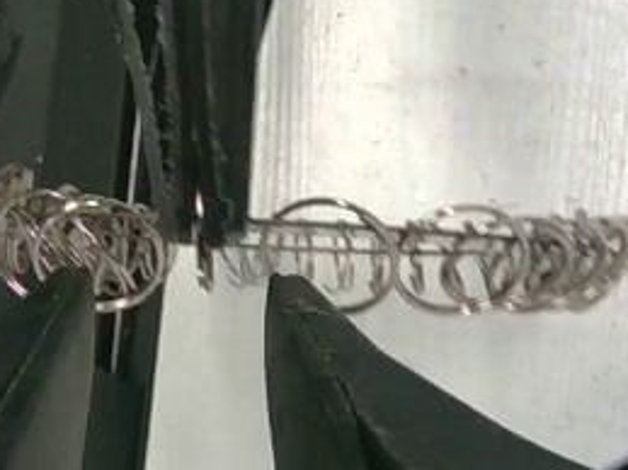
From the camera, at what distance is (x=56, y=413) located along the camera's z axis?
106 mm

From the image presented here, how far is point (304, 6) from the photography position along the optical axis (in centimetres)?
37.0

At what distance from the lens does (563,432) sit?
0.352 m

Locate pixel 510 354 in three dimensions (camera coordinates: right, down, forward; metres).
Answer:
(0.069, 0.042, 0.356)

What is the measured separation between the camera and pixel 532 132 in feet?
1.164

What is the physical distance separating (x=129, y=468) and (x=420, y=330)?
0.423ft

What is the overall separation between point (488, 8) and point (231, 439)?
190 mm

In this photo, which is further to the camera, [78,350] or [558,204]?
[558,204]

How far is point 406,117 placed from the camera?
0.363 meters

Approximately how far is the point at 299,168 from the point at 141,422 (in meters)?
0.120

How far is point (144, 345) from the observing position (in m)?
0.383

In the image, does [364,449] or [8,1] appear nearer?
[364,449]

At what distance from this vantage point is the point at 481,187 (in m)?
0.358

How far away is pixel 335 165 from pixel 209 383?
9.8cm

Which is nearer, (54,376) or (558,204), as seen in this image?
(54,376)

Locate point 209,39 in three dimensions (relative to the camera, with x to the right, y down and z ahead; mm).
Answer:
(-13, -25, 121)

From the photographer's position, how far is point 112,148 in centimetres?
38.4

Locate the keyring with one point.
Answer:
[469,258]
